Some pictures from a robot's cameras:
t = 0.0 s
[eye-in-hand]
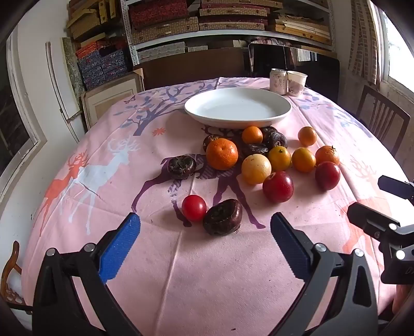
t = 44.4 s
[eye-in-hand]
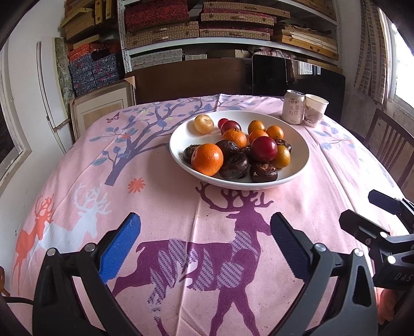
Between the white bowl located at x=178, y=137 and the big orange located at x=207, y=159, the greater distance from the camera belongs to the white bowl.
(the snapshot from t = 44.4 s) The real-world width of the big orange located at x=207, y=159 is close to 41 millimeters.
